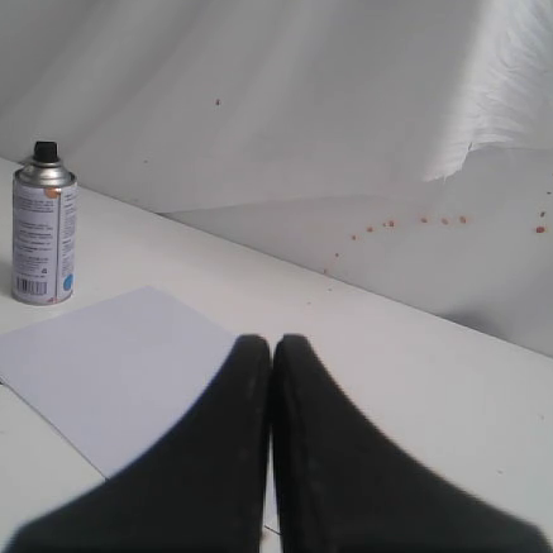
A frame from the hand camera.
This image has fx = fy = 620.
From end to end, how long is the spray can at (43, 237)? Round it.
17 centimeters
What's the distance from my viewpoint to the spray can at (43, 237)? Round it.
60 centimeters
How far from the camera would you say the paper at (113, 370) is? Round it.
55 centimeters
